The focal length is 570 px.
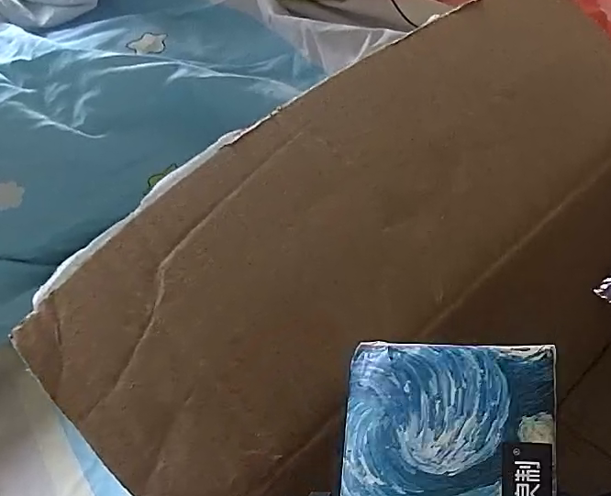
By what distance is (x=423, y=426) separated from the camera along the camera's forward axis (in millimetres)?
108

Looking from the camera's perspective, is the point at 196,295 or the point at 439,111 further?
the point at 439,111

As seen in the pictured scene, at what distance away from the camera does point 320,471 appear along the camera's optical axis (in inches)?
5.72

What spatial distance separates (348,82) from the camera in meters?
0.175

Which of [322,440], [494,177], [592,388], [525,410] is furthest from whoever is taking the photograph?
[592,388]

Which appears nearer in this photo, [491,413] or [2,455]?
[491,413]

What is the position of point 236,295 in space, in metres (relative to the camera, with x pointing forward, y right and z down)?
(0.151, -0.019, 0.012)

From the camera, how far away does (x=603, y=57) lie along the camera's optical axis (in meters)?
0.191

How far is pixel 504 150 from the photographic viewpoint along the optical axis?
0.172m

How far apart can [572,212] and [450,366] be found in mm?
91

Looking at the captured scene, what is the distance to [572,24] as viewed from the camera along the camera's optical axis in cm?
19.5

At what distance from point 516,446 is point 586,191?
0.108 meters

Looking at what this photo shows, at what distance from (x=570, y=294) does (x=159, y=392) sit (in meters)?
0.156

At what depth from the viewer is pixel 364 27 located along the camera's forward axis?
44.3cm

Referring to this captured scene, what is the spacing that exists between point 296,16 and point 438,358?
42.1 centimetres

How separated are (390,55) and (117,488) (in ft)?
0.986

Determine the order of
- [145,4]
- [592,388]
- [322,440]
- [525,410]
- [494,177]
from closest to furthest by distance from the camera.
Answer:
[525,410] → [322,440] → [494,177] → [592,388] → [145,4]

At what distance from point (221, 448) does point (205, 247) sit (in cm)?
5.4

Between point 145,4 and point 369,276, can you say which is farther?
point 145,4

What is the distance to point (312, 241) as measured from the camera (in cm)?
15.7

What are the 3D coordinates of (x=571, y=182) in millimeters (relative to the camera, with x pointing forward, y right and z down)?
(171, 85, -24)

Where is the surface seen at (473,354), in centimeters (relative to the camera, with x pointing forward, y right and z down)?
(11.2, 3.5, 2.2)

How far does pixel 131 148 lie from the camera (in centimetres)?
42.0
